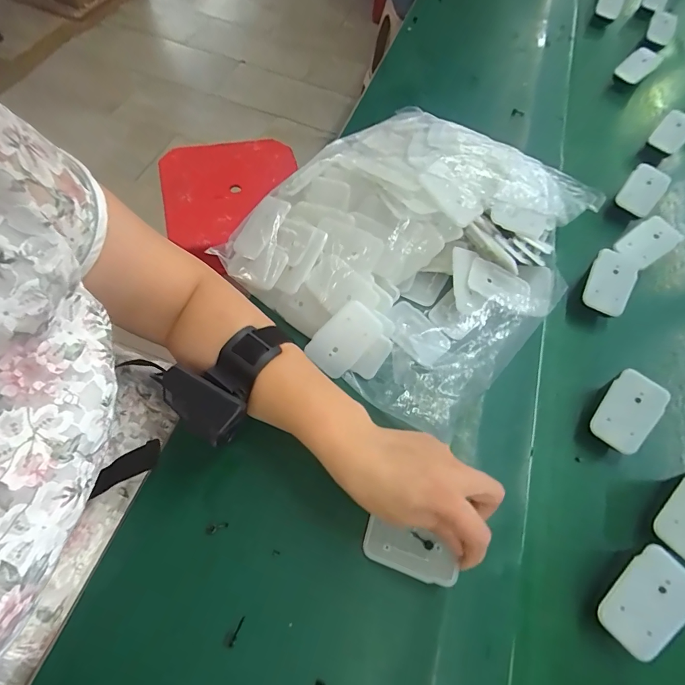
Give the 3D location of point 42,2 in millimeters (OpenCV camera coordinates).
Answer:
(-1140, -1293, 1467)

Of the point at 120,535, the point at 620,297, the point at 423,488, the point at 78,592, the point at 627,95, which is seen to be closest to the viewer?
the point at 423,488

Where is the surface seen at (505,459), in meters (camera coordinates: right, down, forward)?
(0.137, 0.098, 0.325)

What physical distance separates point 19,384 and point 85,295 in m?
0.059

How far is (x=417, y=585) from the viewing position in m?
0.280

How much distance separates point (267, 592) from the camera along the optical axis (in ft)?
0.934

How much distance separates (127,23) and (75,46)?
22.8 centimetres

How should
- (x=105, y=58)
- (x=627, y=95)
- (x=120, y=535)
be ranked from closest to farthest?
(x=120, y=535), (x=627, y=95), (x=105, y=58)

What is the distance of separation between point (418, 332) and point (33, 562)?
0.323 metres

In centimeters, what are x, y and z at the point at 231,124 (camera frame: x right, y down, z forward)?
(-45.7, -89.3, 158.4)

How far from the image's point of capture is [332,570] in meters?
0.291

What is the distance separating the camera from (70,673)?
0.260m

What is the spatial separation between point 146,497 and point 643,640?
14.96 inches

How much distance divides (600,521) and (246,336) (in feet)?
1.080

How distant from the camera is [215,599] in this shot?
282mm

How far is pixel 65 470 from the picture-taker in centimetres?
21.2

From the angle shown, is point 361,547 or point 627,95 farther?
point 627,95

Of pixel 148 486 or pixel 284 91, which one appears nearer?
pixel 148 486

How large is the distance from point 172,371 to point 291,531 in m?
0.154

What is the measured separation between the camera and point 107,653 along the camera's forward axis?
0.875 feet

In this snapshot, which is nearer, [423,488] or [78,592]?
[423,488]

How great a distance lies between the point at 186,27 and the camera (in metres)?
1.611

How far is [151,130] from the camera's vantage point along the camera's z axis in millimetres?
1666
